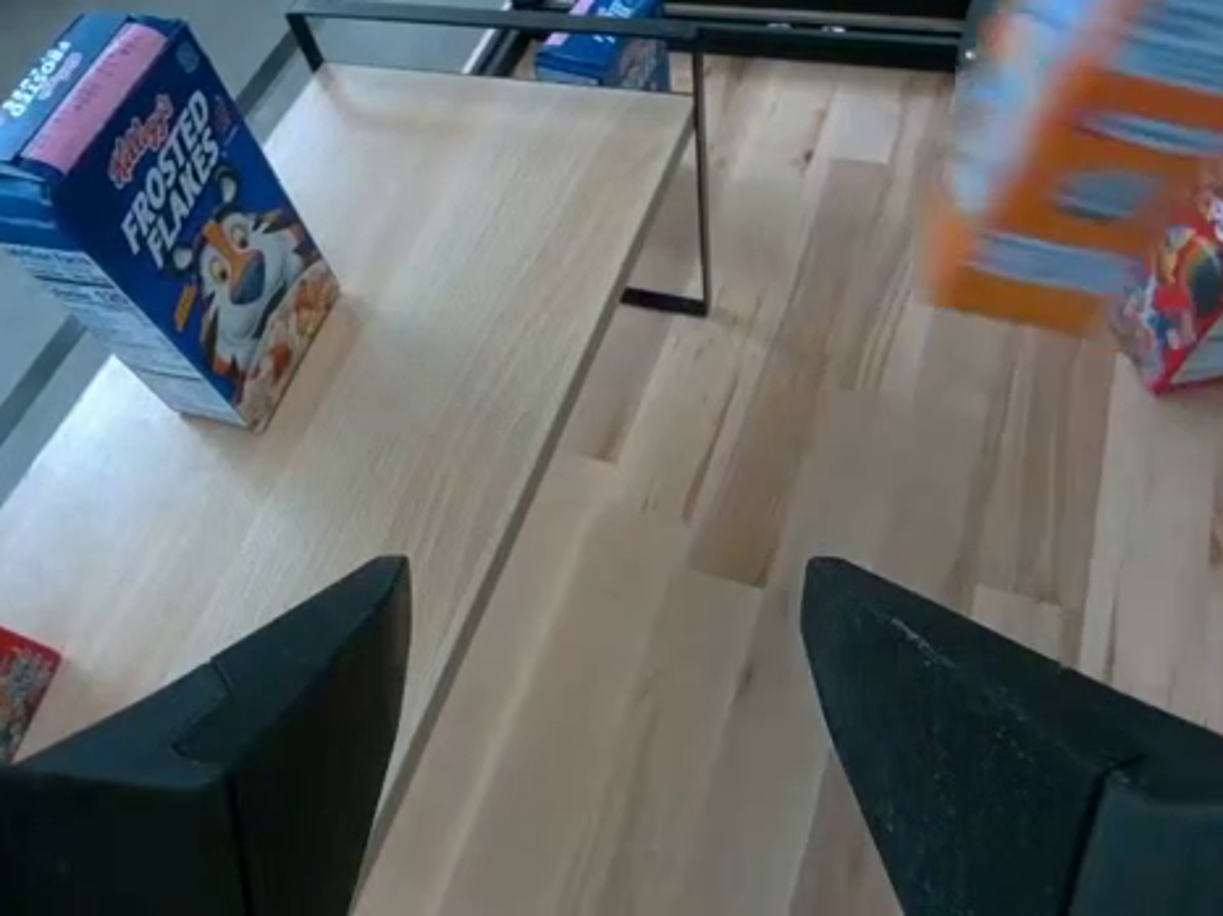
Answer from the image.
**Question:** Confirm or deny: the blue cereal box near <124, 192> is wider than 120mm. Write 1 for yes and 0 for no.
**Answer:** 0

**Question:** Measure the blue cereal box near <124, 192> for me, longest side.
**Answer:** about 123mm

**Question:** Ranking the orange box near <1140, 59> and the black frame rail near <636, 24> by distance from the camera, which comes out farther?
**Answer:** the black frame rail

